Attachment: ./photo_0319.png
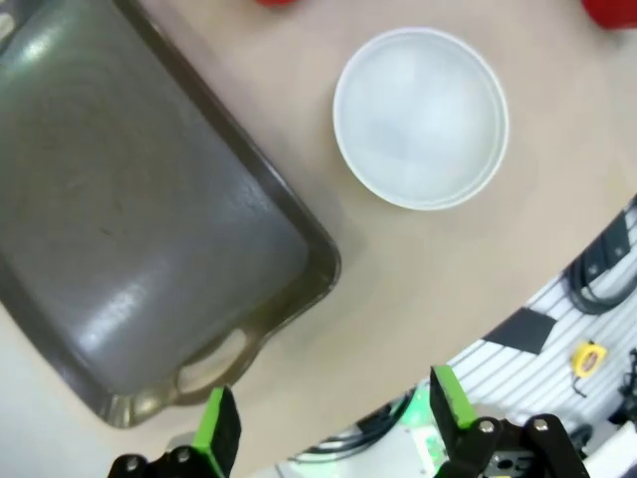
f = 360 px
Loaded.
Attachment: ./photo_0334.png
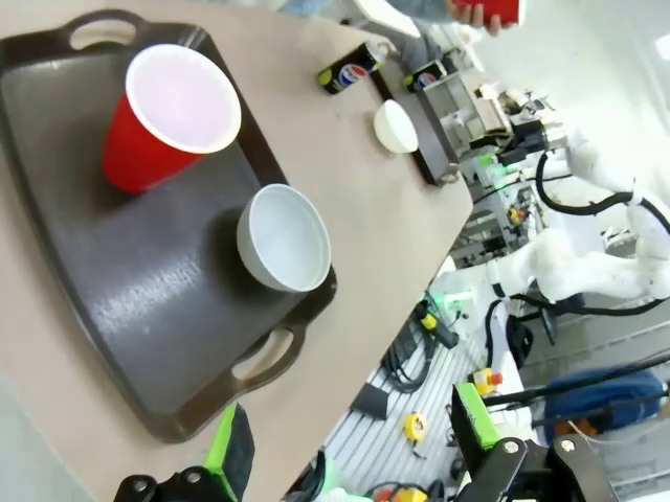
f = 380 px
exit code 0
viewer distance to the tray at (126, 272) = 0.278 m
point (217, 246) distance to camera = 0.359 m
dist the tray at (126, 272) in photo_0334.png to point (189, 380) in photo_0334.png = 0.105 m
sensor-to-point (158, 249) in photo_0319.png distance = 0.263 m
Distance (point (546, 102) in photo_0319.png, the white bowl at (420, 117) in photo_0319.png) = 0.118 m
